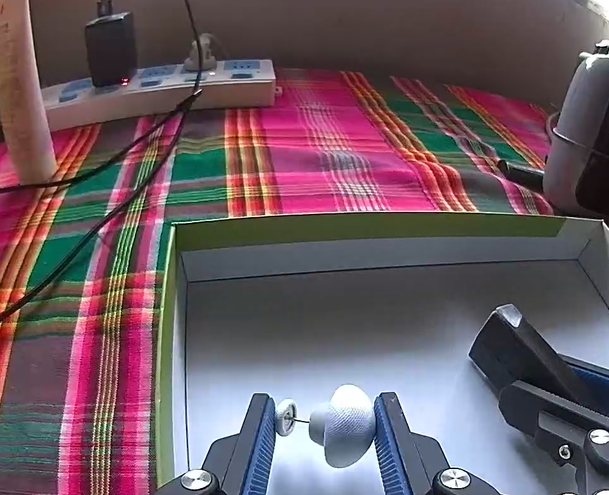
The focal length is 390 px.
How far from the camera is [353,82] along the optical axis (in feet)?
1.344

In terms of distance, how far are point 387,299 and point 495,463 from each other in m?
0.087

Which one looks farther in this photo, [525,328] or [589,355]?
[589,355]

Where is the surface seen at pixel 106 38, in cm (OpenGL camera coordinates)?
(-17.6, 19.3, -28.1)

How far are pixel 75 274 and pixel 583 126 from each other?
1.058ft

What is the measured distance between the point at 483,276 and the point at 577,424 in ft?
0.339

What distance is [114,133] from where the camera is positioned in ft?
0.950

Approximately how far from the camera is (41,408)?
122 millimetres

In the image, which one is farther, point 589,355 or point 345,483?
point 589,355

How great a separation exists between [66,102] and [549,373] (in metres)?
0.396

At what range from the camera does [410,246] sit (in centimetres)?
18.0

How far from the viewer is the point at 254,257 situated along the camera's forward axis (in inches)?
6.66

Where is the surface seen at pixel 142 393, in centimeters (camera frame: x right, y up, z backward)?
(-6.3, -5.4, -13.3)

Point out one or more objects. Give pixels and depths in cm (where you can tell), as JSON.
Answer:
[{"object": "white power strip", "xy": [171, 94], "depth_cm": 30.6}, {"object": "upright cream tube", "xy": [20, 85]}, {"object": "black charger", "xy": [109, 46], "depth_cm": 28.7}, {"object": "trailing black cable", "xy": [7, 313]}]

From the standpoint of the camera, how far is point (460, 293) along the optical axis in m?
0.180

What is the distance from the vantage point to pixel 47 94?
1.020 feet

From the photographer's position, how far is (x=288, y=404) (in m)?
0.118

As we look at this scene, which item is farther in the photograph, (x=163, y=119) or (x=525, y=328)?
(x=163, y=119)
